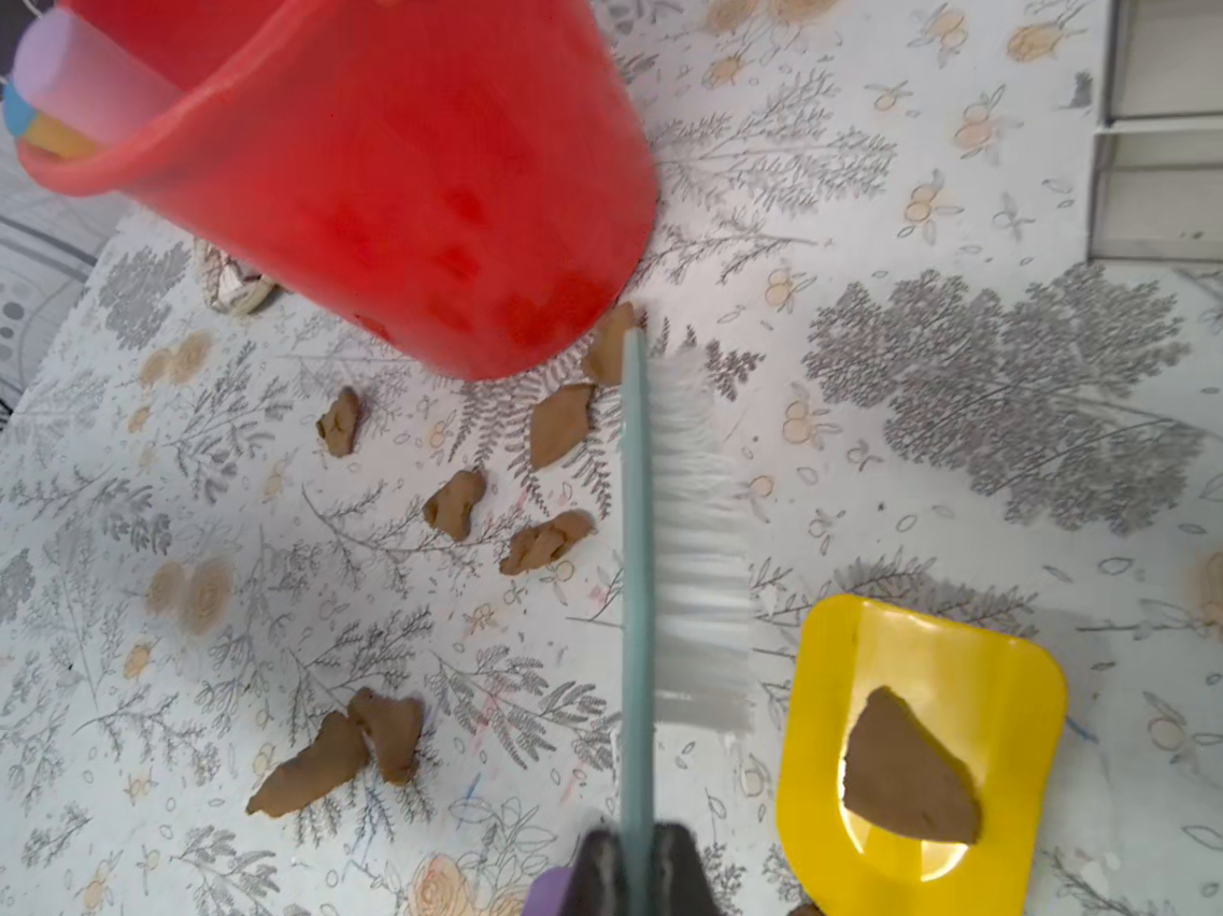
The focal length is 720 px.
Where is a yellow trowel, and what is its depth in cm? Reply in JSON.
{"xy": [921, 900], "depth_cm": 20.4}
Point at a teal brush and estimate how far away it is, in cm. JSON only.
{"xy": [684, 542], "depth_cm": 11.6}
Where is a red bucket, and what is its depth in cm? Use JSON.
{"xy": [398, 143], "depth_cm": 22.7}
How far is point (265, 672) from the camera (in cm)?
35.8
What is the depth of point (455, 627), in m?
0.32
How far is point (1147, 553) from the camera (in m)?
0.21
